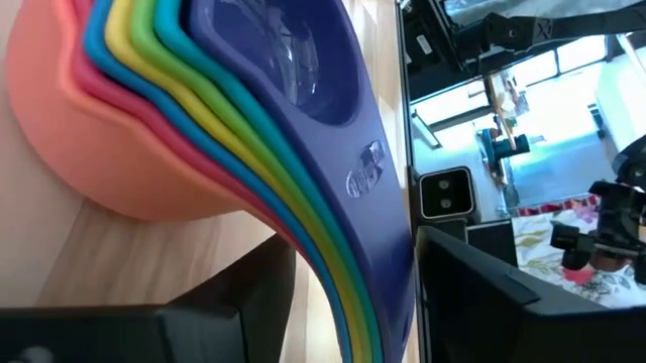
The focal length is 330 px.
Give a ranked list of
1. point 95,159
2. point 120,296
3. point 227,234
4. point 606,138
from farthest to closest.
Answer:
point 606,138, point 227,234, point 120,296, point 95,159

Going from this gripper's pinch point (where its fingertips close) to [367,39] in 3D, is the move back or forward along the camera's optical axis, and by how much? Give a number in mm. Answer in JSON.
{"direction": "forward", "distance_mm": 212}

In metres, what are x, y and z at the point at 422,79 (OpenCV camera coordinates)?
(0.211, -0.231, 0.712)

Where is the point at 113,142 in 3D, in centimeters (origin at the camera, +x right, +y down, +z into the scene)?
(-4.0, -0.8, 6.2)

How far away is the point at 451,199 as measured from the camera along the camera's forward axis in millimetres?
278

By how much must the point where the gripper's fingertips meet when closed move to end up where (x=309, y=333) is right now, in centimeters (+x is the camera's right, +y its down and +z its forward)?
(-1.8, 5.0, 4.2)

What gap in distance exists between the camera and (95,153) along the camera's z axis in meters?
0.068

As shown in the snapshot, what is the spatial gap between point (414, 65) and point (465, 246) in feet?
2.177

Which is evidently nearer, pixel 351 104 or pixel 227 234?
pixel 351 104

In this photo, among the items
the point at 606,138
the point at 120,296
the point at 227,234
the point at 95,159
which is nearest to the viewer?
the point at 95,159

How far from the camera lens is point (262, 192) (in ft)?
0.214

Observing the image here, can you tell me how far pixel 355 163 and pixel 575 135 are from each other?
4.076 meters

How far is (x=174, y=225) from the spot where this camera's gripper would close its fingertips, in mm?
62

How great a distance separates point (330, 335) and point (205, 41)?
0.152 metres

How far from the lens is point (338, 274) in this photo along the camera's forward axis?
0.076 meters

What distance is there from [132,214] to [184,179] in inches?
1.58

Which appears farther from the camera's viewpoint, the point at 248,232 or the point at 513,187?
the point at 513,187

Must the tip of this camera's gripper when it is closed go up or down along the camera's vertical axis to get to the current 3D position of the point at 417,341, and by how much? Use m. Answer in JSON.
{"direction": "down", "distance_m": 0.097}

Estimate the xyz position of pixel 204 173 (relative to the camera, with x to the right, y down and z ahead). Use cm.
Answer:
(-2.3, -0.2, 6.3)

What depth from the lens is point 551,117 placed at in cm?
333.6

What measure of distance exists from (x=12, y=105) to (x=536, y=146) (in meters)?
4.027

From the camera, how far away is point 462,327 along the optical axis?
0.077m

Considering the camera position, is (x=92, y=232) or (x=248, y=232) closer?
(x=92, y=232)

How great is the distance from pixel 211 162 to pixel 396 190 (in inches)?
2.10

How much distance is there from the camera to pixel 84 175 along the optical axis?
0.079 metres

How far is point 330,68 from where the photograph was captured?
0.306 ft

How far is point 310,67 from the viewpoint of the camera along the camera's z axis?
0.303ft
